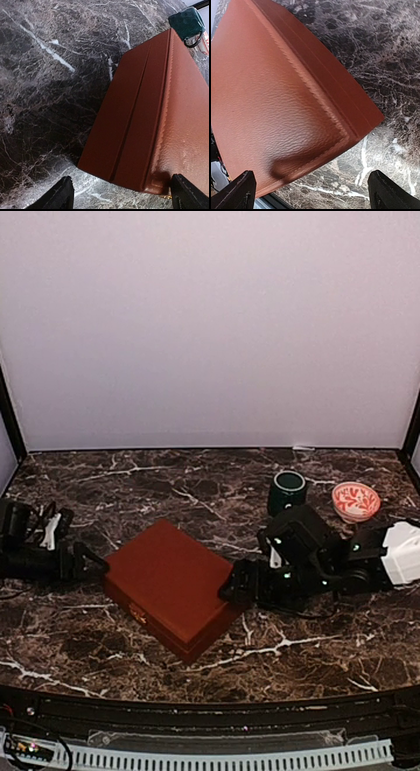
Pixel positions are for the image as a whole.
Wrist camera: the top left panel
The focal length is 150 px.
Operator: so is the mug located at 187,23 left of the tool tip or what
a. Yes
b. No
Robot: b
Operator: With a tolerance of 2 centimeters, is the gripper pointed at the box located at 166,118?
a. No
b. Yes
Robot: a
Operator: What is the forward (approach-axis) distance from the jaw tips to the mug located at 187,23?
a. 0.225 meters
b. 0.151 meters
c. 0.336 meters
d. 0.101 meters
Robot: c
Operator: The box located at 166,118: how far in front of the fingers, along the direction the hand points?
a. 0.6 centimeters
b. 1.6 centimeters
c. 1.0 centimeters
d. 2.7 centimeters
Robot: d
